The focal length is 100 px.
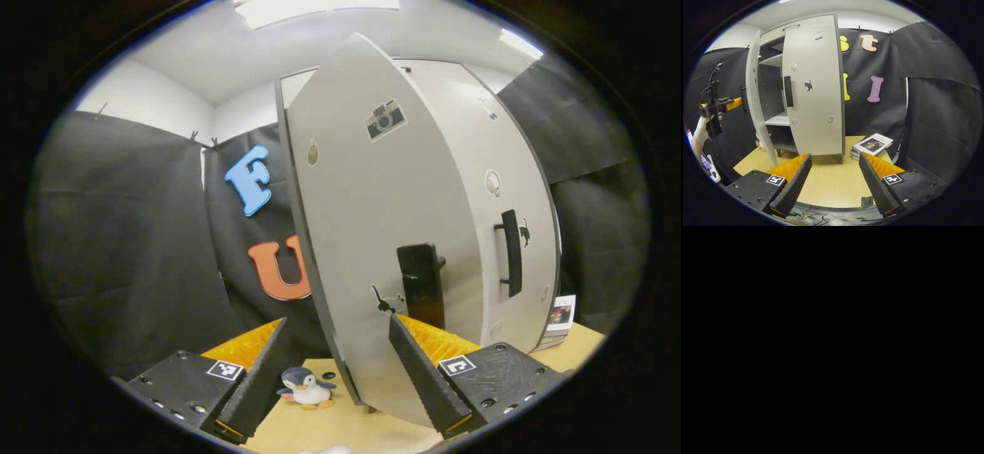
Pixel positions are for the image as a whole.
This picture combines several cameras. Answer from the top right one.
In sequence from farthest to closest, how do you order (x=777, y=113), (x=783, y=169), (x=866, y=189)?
1. (x=777, y=113)
2. (x=866, y=189)
3. (x=783, y=169)

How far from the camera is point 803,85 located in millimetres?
401

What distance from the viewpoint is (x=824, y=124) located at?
18.69 inches

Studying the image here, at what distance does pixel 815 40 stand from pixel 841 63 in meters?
0.18

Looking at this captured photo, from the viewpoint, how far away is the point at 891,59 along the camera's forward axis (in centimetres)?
79.1

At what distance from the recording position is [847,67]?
899mm

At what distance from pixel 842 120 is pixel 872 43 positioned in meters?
0.99

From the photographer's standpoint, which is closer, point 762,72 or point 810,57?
point 810,57

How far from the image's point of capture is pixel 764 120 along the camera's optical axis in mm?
539

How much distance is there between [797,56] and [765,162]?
0.87m

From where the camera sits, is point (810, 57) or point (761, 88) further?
point (761, 88)

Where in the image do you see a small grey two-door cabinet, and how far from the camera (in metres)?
(817, 93), 0.423 metres

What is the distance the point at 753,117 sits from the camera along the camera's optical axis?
37.7cm

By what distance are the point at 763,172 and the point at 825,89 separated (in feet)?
1.33

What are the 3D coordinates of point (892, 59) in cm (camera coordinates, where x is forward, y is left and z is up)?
(78.7, -62.1, 65.0)

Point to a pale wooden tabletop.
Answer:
[832, 181]

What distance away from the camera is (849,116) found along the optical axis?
103.3cm

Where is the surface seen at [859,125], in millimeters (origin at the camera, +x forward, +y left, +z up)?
(1062, -284, -152)

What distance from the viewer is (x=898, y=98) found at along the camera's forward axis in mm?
893
